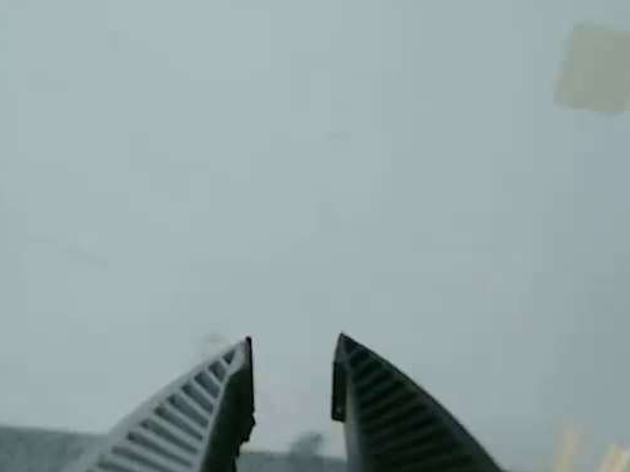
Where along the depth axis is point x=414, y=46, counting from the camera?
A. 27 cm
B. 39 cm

B

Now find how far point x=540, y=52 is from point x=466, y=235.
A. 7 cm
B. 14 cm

B

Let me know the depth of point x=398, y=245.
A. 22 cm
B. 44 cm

B

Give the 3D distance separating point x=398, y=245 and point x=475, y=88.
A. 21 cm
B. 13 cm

B

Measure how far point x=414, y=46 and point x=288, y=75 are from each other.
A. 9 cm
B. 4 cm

A

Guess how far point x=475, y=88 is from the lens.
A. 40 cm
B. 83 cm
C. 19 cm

A

